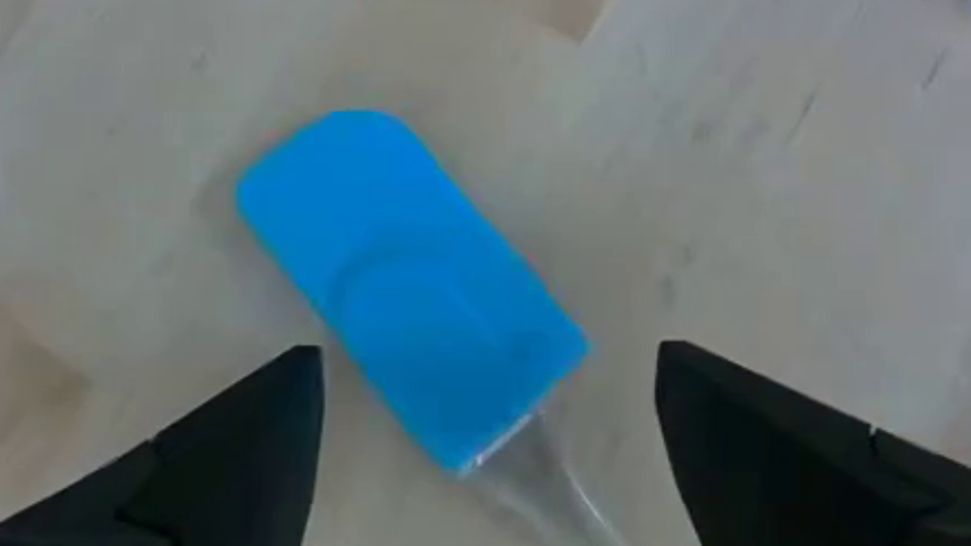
If you want to line up with the blue spatula @ [404, 317], is it a left or a right move? Answer in a sentence. Answer: In this image, the blue spatula @ [404, 317] sits on the gripper's left.
